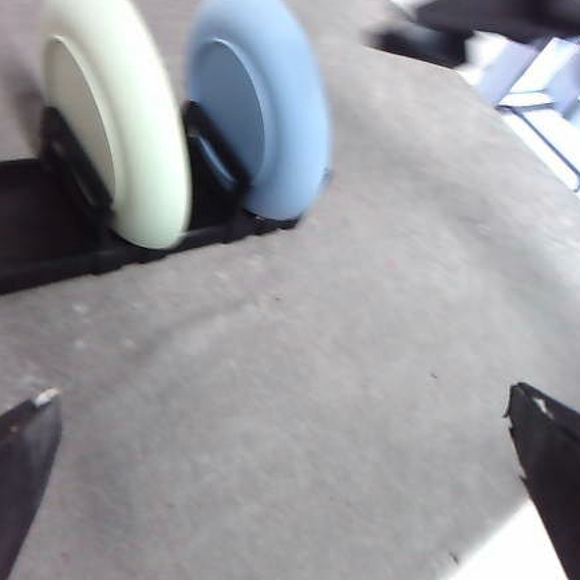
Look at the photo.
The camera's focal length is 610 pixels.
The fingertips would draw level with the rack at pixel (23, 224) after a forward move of 35.4 centimeters.
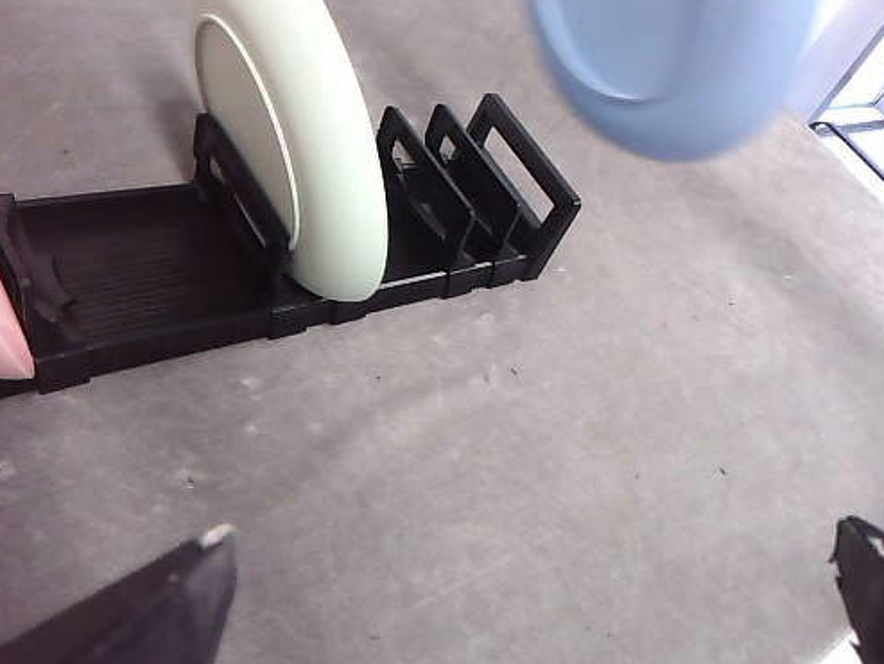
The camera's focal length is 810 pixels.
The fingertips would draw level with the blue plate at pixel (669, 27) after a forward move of 26.8 centimeters.
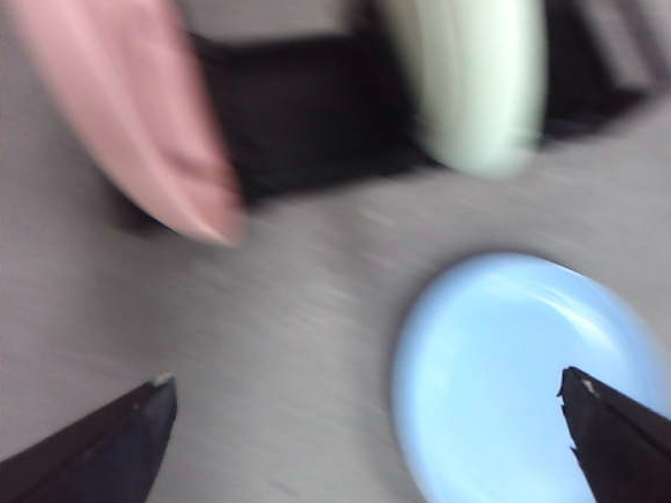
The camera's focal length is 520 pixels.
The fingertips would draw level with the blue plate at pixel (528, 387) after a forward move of 21.5 centimeters.
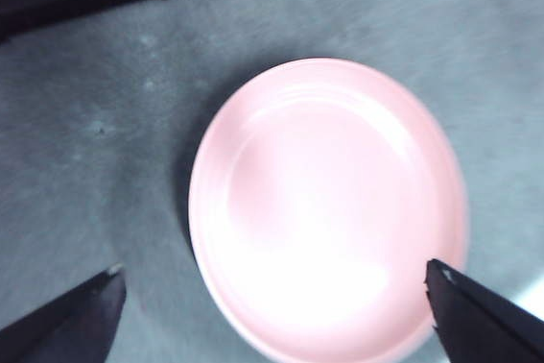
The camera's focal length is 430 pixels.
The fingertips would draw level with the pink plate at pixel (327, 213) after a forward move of 17.4 centimeters.
